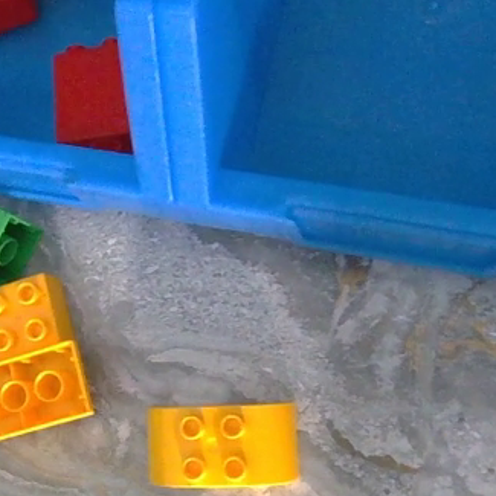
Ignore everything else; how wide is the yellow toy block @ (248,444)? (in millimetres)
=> Around 31 millimeters across.
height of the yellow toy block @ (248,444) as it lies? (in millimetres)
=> It's 23 millimeters tall.
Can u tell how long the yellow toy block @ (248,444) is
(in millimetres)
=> Somewhere around 59 millimeters.
